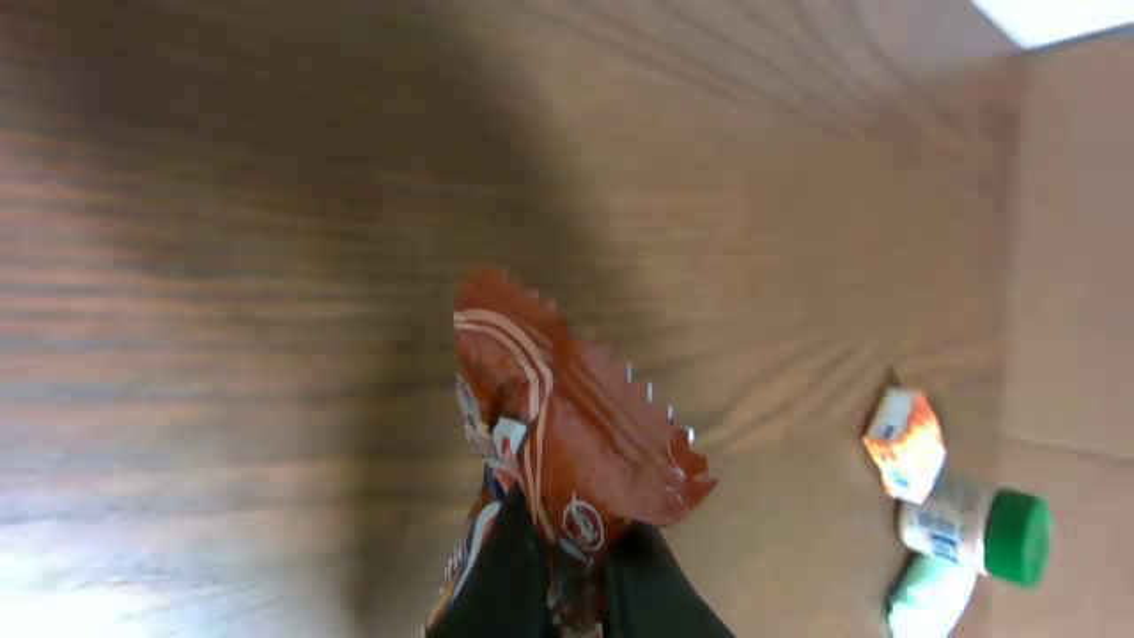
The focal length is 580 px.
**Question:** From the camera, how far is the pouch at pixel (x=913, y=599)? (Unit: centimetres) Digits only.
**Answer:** 47.1

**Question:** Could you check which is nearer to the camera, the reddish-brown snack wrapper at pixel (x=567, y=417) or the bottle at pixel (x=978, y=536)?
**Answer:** reddish-brown snack wrapper

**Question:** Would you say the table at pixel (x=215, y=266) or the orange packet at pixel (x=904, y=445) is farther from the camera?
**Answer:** orange packet

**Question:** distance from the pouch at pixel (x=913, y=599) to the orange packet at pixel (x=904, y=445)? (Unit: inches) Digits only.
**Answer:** 6.3

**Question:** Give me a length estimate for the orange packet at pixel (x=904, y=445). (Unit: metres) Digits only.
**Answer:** 0.083

